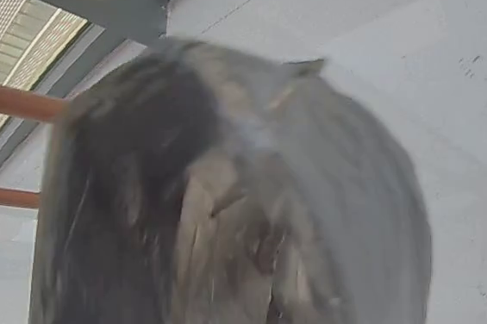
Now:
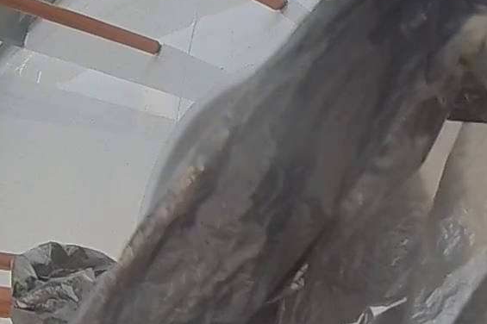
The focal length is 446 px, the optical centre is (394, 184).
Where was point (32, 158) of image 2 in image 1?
out of view
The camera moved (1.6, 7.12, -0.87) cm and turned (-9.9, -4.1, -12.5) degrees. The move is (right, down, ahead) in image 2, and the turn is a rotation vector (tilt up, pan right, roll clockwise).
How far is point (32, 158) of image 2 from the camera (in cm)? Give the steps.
In image 1: out of view, so can't triangulate
Estimated depth: about 115.8 cm
